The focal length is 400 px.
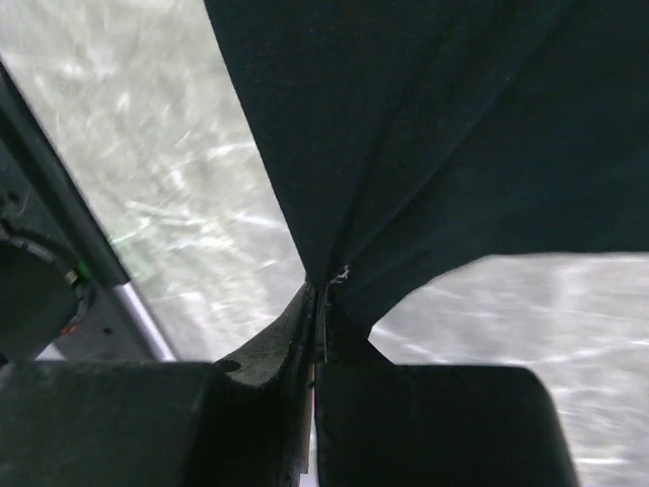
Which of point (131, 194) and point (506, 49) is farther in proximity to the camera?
point (131, 194)

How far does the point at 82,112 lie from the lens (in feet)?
0.598

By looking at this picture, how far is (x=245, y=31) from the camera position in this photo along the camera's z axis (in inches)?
5.93

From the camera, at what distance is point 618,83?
0.147 metres

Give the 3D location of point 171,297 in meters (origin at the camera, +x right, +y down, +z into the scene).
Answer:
(-0.100, 0.035, 0.248)

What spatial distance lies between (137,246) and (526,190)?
205mm

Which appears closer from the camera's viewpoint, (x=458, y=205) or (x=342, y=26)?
(x=342, y=26)

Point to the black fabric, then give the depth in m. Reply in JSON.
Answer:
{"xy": [446, 122], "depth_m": 0.163}

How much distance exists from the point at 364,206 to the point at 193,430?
16.2 cm

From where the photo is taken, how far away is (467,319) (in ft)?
0.738

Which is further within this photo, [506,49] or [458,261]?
[458,261]

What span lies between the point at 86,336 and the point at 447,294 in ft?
0.795

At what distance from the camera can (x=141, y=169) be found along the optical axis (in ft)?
0.644

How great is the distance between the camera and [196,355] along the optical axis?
281 millimetres

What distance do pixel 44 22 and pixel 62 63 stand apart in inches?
0.60

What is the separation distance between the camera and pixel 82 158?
0.647 feet

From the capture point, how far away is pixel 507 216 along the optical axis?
0.599 feet

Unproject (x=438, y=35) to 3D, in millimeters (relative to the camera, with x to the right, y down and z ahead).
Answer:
(39, -76, 145)
